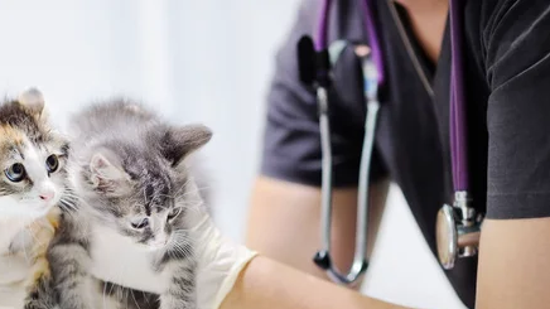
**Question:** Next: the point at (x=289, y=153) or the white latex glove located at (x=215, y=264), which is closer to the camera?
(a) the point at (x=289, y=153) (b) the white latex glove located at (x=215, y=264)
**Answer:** (b) the white latex glove located at (x=215, y=264)

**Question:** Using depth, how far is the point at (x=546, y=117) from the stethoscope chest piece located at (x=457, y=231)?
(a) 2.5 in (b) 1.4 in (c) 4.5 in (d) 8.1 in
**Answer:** (c) 4.5 in

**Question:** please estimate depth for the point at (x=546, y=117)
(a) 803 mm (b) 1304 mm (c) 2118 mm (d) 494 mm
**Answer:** (a) 803 mm

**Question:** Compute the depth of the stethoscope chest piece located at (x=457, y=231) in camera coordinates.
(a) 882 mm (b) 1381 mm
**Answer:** (a) 882 mm

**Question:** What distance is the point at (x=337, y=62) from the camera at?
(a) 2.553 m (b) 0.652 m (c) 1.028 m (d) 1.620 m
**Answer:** (c) 1.028 m

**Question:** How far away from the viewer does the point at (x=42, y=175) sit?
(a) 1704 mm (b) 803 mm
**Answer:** (b) 803 mm

